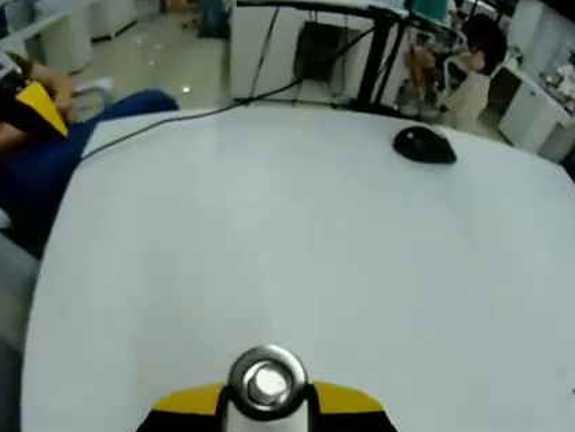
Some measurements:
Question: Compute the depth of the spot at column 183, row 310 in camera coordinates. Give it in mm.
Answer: about 204 mm

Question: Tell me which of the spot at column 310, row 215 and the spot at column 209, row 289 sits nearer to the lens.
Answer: the spot at column 209, row 289

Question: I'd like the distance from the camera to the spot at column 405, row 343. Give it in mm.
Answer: about 209 mm

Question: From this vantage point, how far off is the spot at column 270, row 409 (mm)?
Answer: about 109 mm

